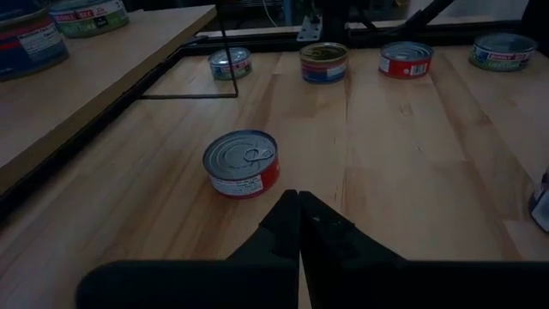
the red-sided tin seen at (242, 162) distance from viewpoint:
0.305 m
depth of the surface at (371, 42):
0.583 m
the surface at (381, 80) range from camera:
0.475 m
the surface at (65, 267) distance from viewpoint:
0.261 m
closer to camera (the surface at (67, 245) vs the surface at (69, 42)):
the surface at (67, 245)
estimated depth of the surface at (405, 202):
0.277 m
